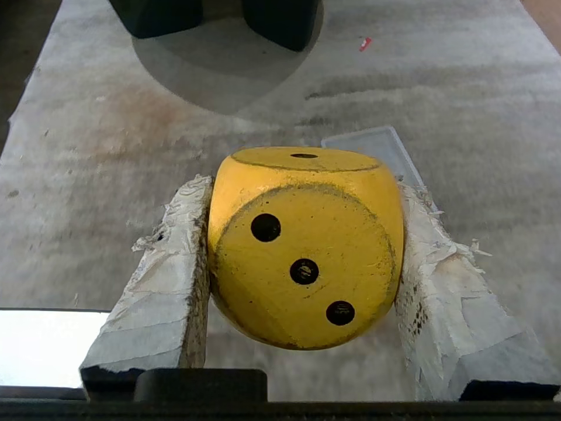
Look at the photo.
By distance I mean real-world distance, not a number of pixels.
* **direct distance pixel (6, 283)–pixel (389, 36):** 115.5 centimetres
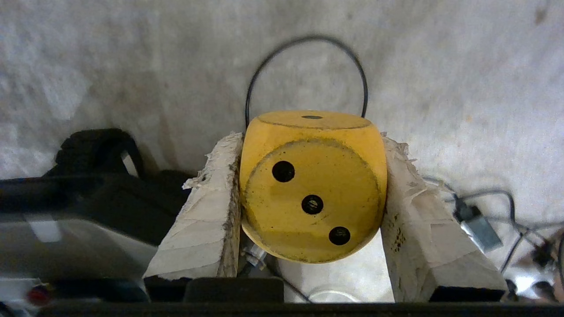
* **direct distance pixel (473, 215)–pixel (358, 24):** 42.7 centimetres
